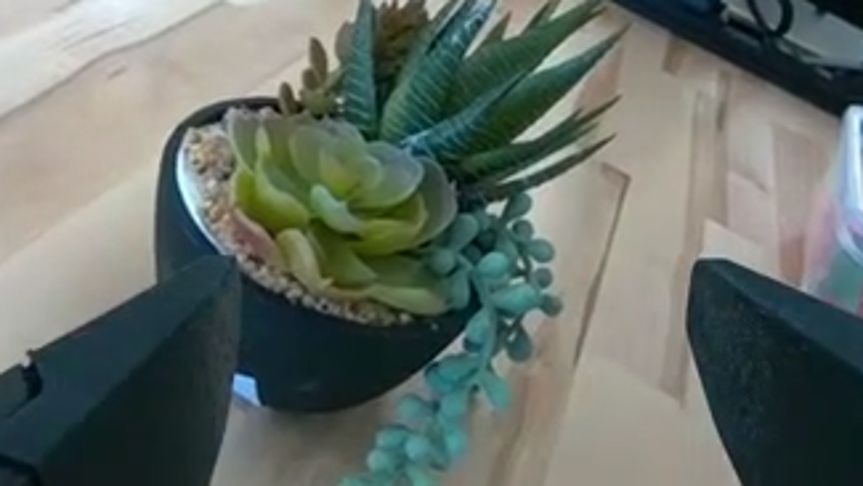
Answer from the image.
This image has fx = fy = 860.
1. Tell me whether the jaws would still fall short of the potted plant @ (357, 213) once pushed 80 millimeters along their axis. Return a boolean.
true
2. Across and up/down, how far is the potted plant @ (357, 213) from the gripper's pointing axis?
You'd move 1.9 centimeters left and 3.5 centimeters down.
